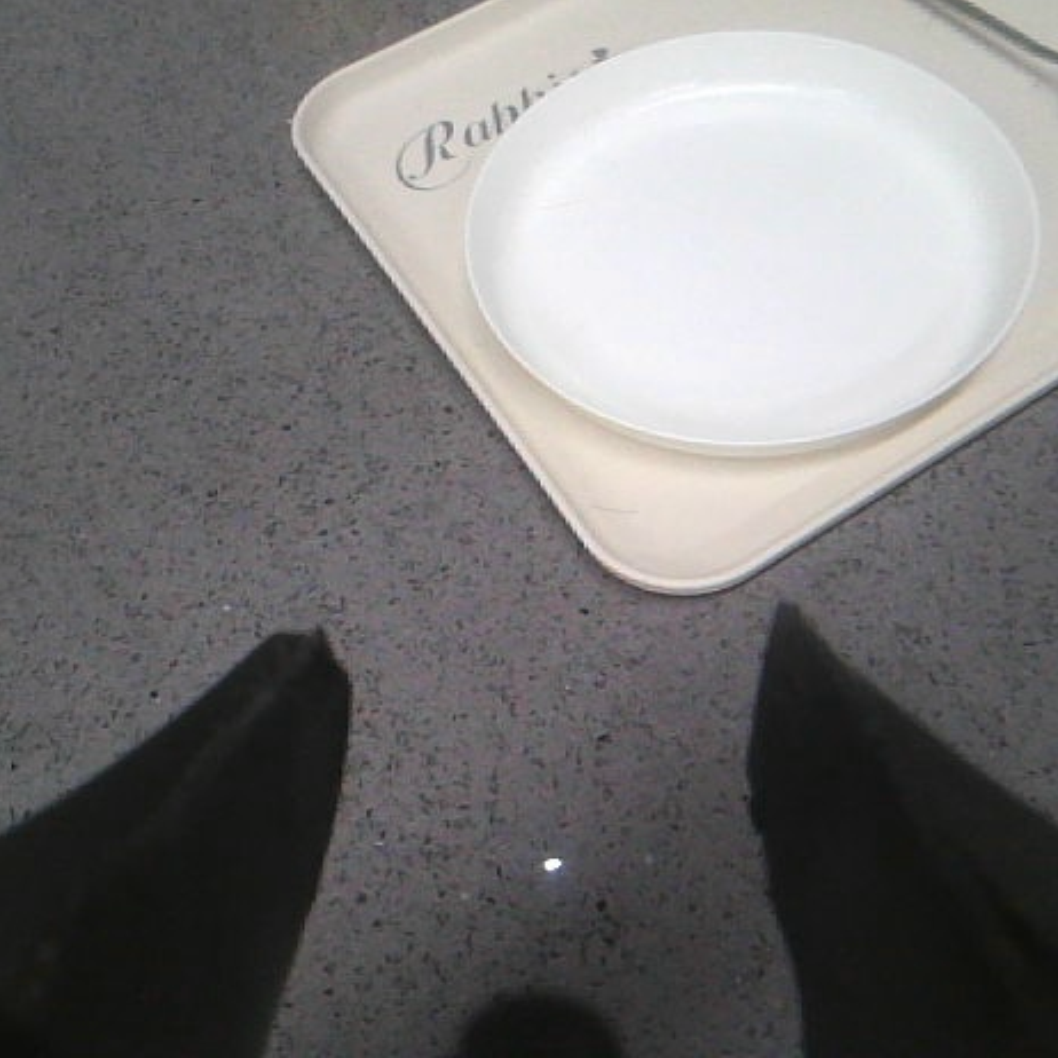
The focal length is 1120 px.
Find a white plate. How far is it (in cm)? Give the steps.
Pixel: (747, 243)
Edge pixels: (468, 242), (1036, 242)
Apparent size = 1036 - 468 = 568 px
Physical size ~ 18.2 cm
Distance from the camera = focal length * physical size / apparent size = 1120 * 18.2 / 568 = 35.9 cm
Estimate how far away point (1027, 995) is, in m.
0.068
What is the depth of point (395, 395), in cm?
37.0
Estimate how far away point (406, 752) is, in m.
0.303
